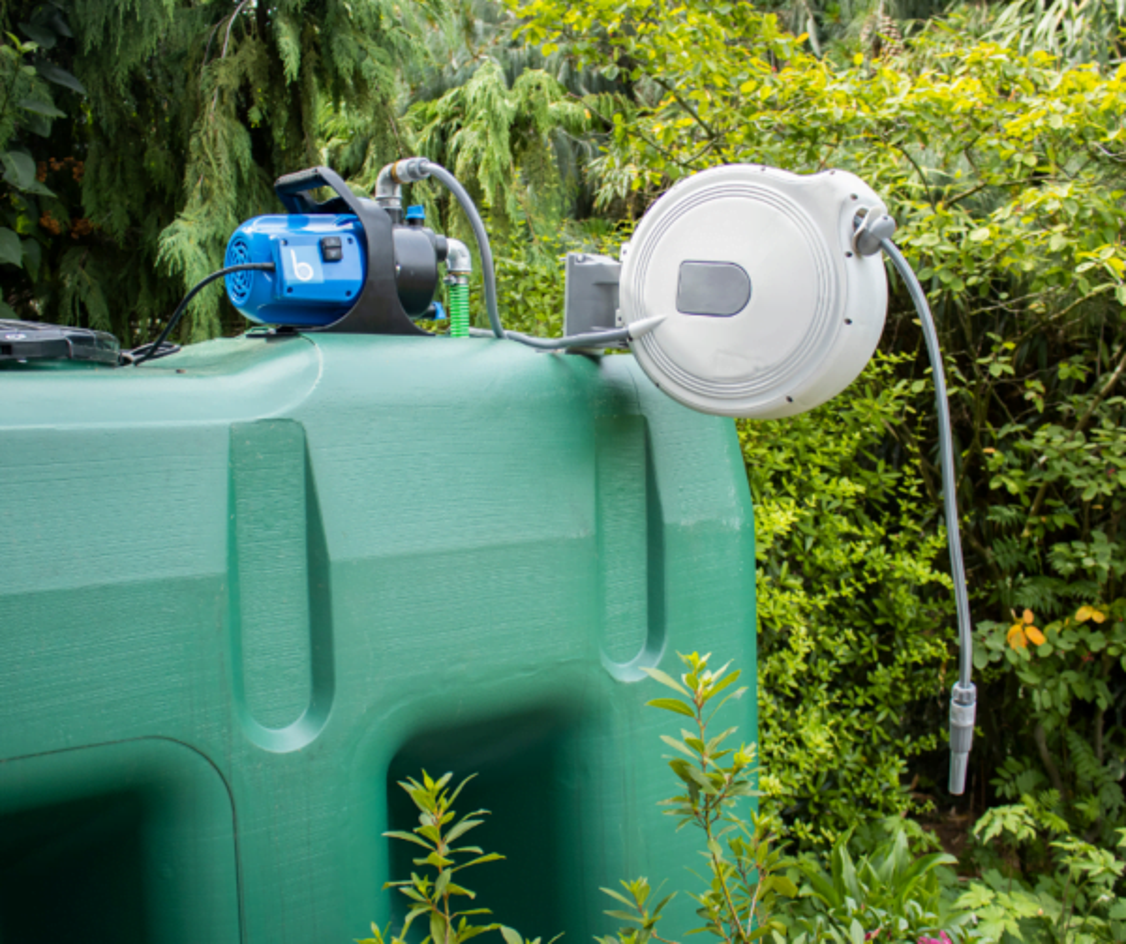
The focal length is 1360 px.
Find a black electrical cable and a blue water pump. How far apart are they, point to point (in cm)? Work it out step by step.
Black electrical cable: pixel (182, 306), depth ~ 209.7 cm
Blue water pump: pixel (334, 261), depth ~ 196.6 cm
Offset across the image ~ 26.2 cm
Depth offset = 209.7 - 196.6 = 13.1 cm
Distance = sqrt(offset across the image**2 + depth offset**2) = sqrt(26.2**2 + 13.1**2) = 29.3 cm
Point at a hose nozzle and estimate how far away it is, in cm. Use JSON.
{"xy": [961, 734], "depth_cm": 194.8}
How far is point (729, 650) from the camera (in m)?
2.071
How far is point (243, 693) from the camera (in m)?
1.718
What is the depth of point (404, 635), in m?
1.803
